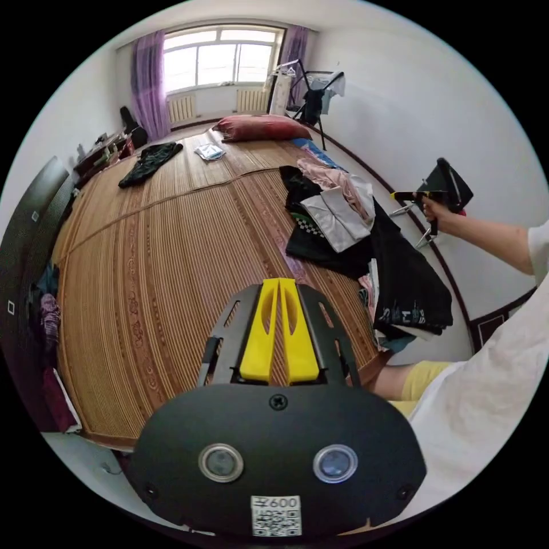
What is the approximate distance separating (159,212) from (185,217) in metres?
0.18

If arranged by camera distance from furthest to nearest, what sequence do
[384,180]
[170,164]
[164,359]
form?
[384,180], [170,164], [164,359]

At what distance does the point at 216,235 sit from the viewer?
2.414 ft

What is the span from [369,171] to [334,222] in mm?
3215

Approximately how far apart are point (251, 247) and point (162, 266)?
0.43 m

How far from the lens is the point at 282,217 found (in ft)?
2.61

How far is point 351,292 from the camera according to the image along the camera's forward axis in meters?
0.70

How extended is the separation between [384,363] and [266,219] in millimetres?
899

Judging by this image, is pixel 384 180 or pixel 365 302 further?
pixel 384 180

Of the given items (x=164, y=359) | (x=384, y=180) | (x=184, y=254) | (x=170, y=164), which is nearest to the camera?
(x=164, y=359)

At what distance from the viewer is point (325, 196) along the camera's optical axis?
77.8cm

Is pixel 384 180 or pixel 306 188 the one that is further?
pixel 384 180

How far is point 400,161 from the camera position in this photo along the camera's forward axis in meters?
1.93

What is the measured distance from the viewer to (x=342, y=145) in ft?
9.34

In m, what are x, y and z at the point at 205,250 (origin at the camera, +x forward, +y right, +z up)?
(0.699, -0.335, 0.139)

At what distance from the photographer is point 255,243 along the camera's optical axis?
0.74 meters

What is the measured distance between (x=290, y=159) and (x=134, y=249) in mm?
1221

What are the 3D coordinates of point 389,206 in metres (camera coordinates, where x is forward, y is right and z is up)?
(2.315, 2.033, 1.338)

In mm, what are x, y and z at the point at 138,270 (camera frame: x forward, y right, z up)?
(594, -659, 44)

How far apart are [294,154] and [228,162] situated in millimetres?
556

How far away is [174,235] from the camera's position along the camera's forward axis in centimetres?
69.6

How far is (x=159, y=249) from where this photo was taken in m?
0.66

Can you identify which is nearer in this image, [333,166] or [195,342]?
[195,342]
